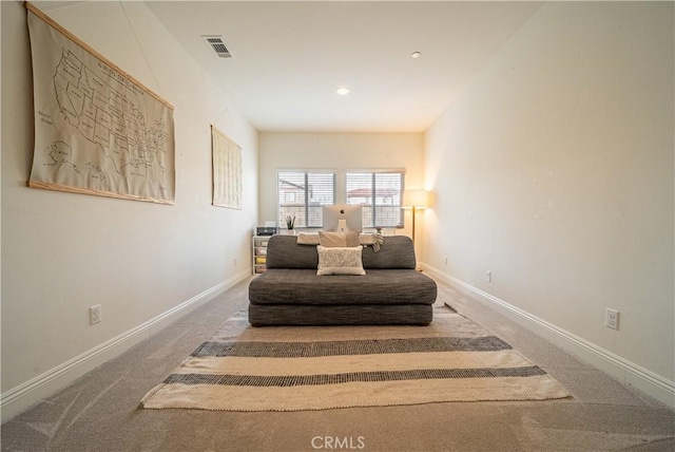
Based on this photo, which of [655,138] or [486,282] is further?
[486,282]

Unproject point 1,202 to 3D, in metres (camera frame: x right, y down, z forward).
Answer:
(-1.52, -0.11, 1.23)

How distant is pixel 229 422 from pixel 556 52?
3.18m

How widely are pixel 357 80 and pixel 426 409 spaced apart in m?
3.29

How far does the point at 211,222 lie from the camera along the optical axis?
3.29 m

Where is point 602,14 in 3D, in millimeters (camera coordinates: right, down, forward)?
(1652, -1317, 1695)

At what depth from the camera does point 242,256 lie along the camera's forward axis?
14.2 ft

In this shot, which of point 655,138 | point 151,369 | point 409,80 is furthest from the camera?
point 409,80

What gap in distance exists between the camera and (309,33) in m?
2.44

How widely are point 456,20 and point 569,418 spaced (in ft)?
9.19

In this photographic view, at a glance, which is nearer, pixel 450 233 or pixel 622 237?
pixel 622 237

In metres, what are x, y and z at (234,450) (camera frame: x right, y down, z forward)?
(-0.42, 0.91, 1.11)

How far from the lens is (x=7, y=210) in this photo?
1.26 metres

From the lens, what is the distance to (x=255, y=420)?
1.27 meters

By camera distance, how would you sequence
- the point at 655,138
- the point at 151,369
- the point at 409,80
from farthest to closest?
the point at 409,80 → the point at 151,369 → the point at 655,138

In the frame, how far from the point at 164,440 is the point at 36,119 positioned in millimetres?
1645

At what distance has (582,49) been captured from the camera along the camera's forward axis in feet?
6.00

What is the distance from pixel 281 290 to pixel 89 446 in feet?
4.38

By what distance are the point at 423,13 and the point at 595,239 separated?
208 centimetres

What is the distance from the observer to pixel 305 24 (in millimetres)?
2336

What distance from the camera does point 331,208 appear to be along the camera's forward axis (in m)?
3.88

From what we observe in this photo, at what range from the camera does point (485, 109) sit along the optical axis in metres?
3.04

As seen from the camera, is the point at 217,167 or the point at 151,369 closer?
the point at 151,369
